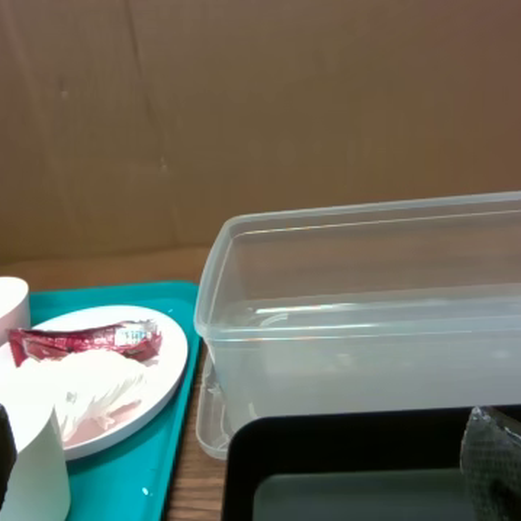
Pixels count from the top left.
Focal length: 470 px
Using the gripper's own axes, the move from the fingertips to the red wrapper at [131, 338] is 9.6 cm left, 17.3 cm down and 28.6 cm forward.
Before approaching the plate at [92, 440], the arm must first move 9.9 cm left and 17.6 cm down.
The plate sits 32.2 cm from the camera.
